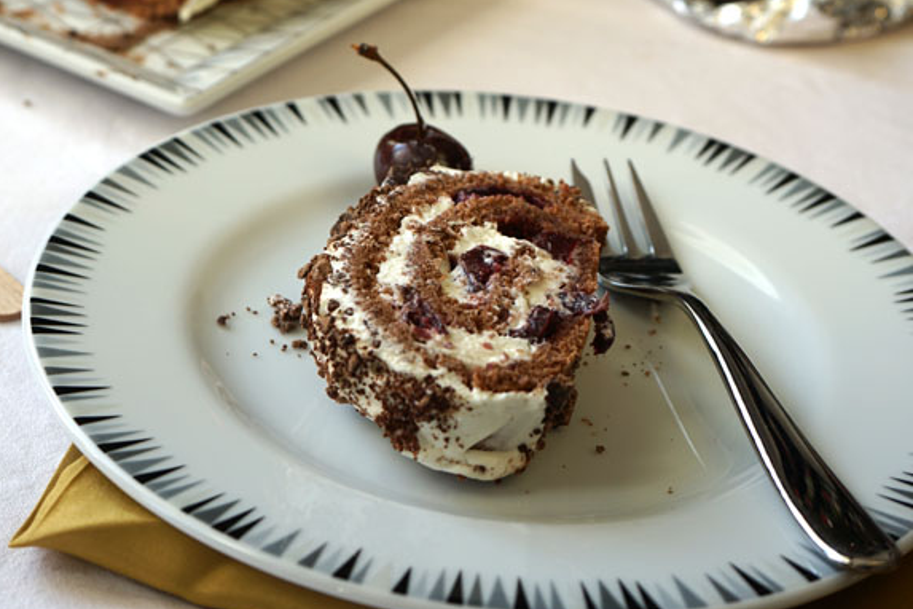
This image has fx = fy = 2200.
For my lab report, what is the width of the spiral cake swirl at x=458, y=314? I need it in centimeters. About 8.6 centimeters.
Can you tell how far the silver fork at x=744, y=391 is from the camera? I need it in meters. That's 0.635 meters.
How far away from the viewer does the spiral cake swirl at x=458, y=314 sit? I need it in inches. Maybe 24.7 inches.
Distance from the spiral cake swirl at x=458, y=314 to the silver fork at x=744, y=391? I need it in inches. I'd say 3.4 inches.
